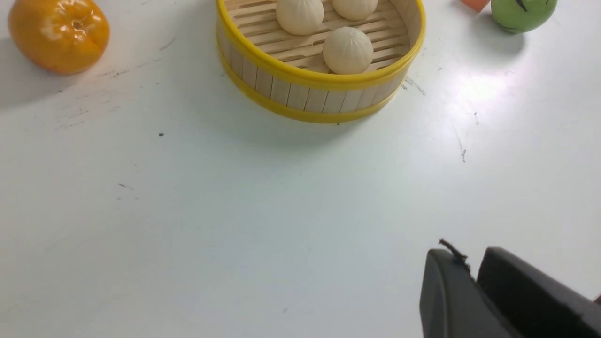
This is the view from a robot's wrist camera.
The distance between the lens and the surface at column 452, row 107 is 48.2 cm.
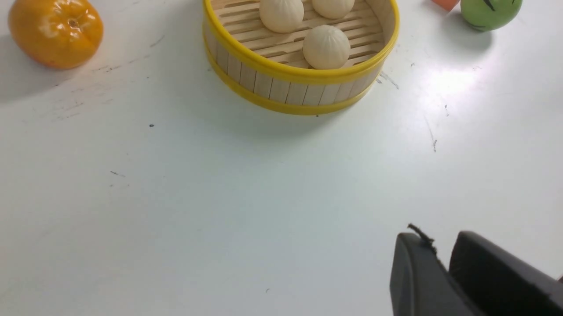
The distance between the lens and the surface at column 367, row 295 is 35.5 cm.
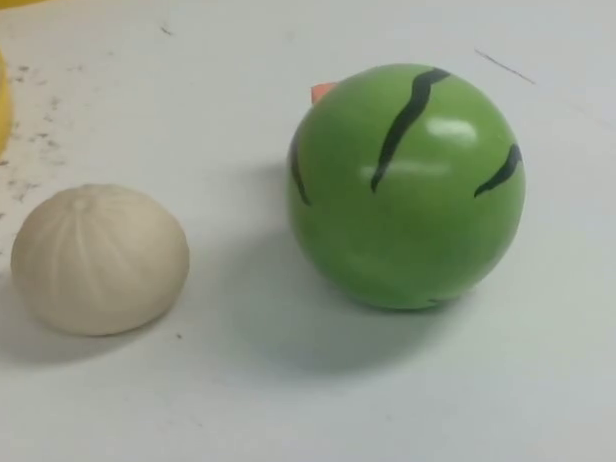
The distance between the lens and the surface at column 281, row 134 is 38.1 cm.
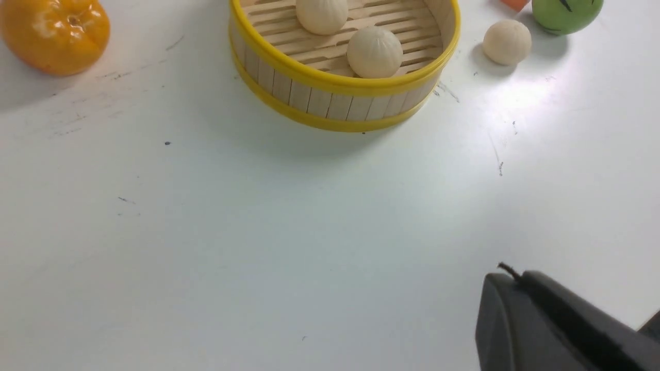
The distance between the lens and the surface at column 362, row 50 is 41.8 cm.
